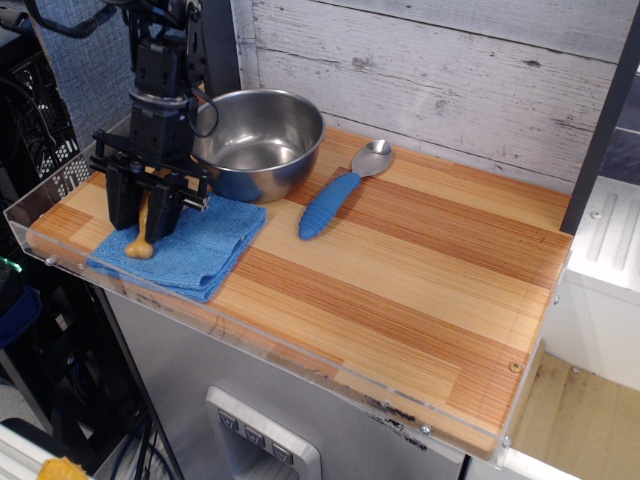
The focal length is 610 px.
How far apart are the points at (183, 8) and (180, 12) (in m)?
0.005
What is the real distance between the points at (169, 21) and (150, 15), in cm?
1.2
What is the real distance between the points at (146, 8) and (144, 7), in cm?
0.2
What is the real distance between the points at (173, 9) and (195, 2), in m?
0.030
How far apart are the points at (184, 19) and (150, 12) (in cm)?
2.7
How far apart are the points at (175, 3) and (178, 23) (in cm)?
1.6
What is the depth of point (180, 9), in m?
0.388
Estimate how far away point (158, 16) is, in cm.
38.4
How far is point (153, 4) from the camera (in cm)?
36.5
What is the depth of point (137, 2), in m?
0.358
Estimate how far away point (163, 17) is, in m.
0.383
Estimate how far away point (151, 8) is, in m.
0.365
